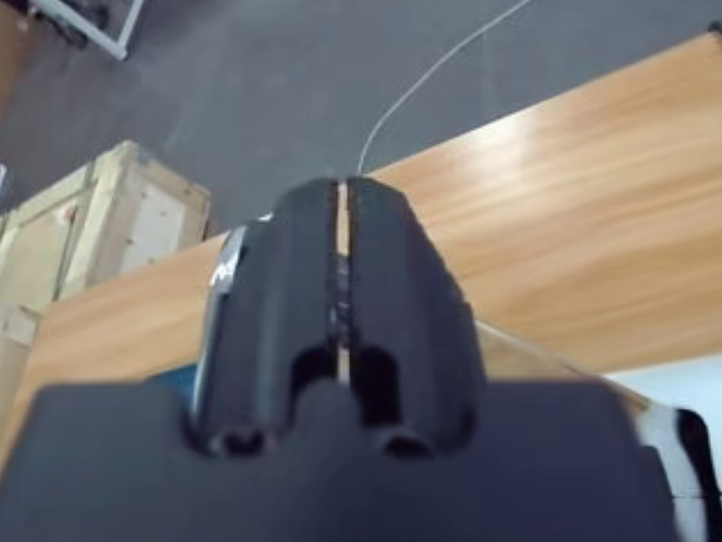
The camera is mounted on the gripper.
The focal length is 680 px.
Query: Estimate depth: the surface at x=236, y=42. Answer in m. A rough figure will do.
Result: I'd say 2.74 metres.
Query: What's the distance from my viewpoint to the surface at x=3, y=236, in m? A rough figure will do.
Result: 2.01 metres from the camera.
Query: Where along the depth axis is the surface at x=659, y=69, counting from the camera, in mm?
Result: Estimated at 509 millimetres.
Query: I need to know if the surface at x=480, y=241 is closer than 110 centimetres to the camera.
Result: yes
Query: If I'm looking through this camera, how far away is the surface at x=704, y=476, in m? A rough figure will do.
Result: Roughly 0.18 metres.
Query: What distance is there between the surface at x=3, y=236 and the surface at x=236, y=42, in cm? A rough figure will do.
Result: ~126 centimetres
